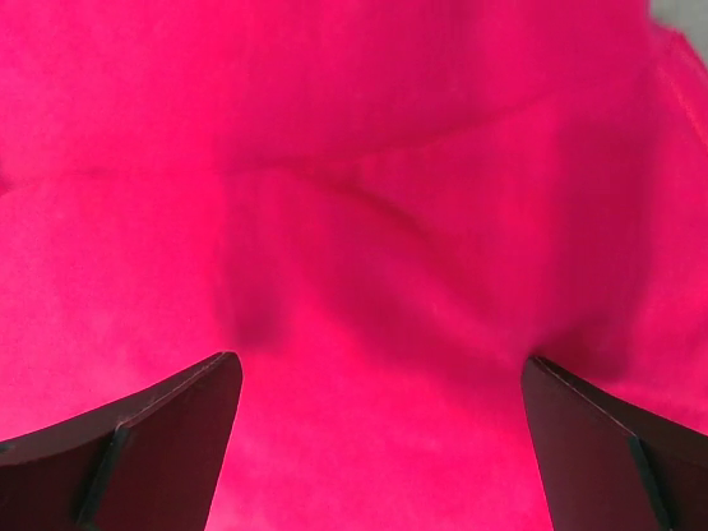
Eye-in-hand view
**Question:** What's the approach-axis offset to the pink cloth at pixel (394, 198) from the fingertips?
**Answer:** 30 mm.

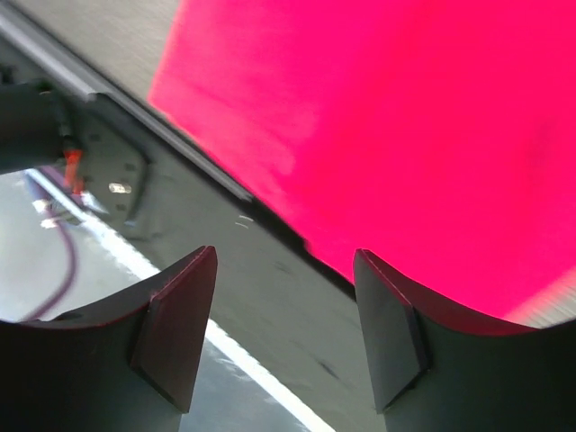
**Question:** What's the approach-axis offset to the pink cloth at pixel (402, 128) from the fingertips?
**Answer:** 58 mm.

